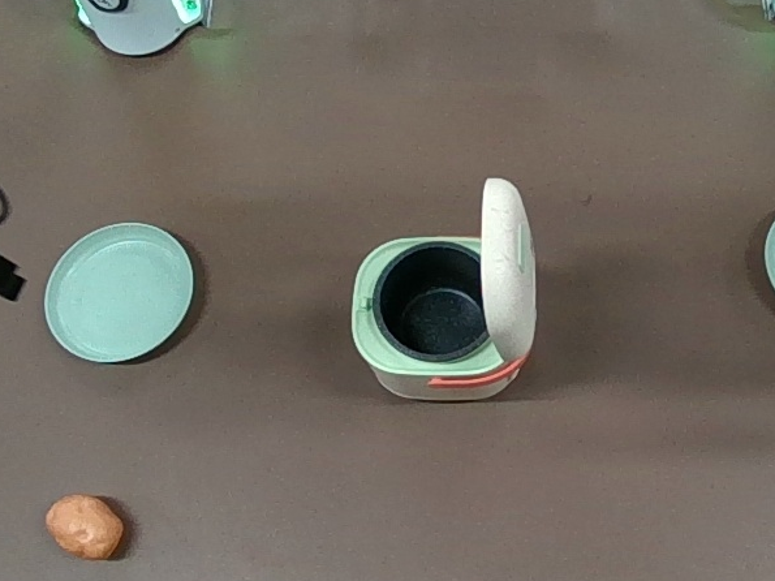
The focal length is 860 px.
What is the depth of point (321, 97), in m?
1.258
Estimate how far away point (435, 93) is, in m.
1.244
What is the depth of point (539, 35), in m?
1.282
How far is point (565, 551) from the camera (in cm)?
102.8
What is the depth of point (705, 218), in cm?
118.2
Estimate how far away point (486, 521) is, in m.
1.044
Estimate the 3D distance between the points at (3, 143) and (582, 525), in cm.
98.6
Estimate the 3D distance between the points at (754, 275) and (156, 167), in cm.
84.7
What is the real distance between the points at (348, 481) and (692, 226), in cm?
57.2
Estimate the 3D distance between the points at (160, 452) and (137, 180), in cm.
39.9
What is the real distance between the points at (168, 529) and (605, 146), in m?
0.772
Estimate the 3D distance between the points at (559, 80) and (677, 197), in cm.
24.9
